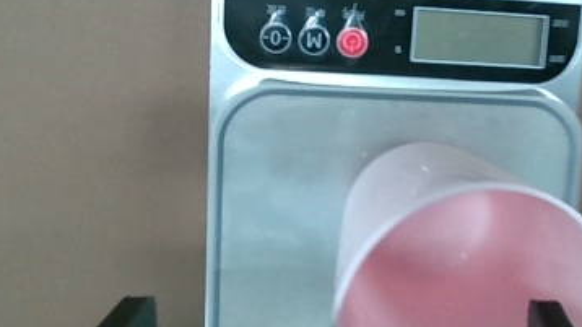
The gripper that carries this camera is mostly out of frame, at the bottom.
Prompt: Fingertips: closer than 0.04 m to the pink cup? Yes or no?
Response: No

Prompt: whats the distance gripper tips -> the scale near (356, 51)
Response: Around 0.107 m, I'd say.

